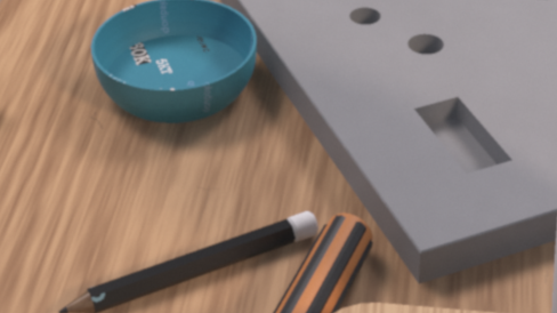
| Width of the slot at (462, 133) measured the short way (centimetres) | 1.8 cm |
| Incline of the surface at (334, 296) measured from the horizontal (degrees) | 68° |
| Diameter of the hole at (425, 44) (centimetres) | 1.4 cm |
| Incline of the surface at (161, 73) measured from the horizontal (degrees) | 0° |
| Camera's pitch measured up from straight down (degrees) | 51° |
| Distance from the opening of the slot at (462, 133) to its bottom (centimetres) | 0.9 cm |
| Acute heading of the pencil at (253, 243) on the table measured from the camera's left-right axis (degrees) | 26° |
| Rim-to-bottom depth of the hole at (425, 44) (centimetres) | 0.8 cm |
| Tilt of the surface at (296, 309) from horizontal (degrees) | 8° |
